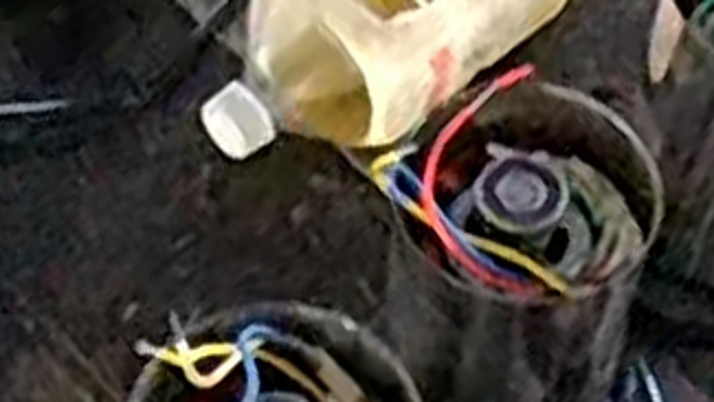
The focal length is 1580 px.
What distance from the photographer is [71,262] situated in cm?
70.9

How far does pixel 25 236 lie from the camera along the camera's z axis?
0.72 metres

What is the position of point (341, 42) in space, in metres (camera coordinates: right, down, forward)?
(-0.007, -0.070, 0.696)

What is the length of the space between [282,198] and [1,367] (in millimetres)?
150

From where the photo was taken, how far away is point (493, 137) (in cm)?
57.9

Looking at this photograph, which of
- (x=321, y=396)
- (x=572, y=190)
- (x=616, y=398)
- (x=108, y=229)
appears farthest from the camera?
(x=108, y=229)

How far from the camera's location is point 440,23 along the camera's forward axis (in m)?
0.70

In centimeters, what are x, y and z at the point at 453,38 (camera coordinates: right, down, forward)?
(4.4, -7.4, 71.4)

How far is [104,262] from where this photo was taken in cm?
70.8

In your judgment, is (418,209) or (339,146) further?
(339,146)

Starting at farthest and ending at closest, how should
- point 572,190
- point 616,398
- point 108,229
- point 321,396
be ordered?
point 108,229
point 616,398
point 572,190
point 321,396

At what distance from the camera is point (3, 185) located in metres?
0.73

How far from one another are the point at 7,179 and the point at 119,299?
88 millimetres

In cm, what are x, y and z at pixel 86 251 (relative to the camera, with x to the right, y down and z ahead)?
(-12.1, 2.3, 71.0)

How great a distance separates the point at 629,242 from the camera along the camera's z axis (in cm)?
55.1

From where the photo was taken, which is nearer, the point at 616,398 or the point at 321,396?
the point at 321,396

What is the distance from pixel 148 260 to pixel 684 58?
0.860ft

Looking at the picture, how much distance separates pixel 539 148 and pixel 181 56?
0.26 m

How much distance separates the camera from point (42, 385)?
67.8cm

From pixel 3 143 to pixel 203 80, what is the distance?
10.0 centimetres

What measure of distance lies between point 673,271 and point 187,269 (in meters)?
0.21

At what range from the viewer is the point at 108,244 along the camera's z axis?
712 mm

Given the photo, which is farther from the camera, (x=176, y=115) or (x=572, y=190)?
(x=176, y=115)
